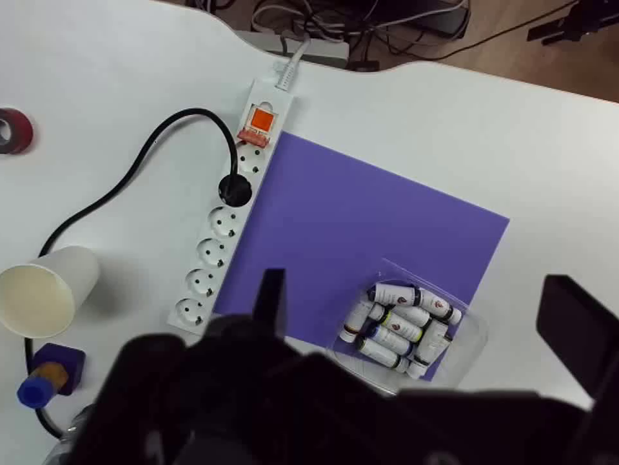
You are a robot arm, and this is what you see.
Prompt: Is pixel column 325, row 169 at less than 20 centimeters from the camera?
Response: Nope

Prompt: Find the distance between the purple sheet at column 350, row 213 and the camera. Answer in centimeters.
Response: 60.8 centimeters

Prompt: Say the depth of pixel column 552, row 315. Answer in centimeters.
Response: 14.9 centimeters

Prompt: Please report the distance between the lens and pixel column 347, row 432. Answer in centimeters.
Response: 7.8 centimeters

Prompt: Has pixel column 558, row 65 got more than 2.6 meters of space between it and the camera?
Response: Nope

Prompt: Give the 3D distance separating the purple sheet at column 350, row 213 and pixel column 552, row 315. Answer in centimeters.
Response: 46.3 centimeters

